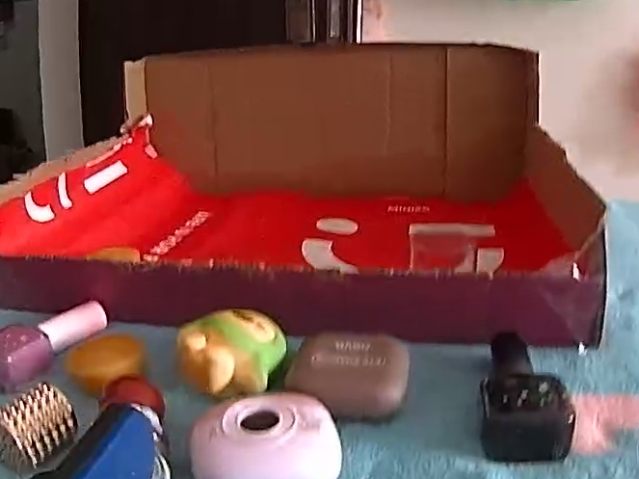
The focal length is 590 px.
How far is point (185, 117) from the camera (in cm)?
51.4
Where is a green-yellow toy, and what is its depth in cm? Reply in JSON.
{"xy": [232, 349], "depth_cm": 22.5}
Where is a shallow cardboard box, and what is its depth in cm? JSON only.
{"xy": [288, 294], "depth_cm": 27.1}
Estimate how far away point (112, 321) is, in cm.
29.5
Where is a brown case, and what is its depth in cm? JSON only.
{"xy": [348, 376], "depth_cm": 22.6}
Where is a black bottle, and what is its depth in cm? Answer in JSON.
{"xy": [524, 410], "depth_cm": 20.0}
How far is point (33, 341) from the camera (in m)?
0.237
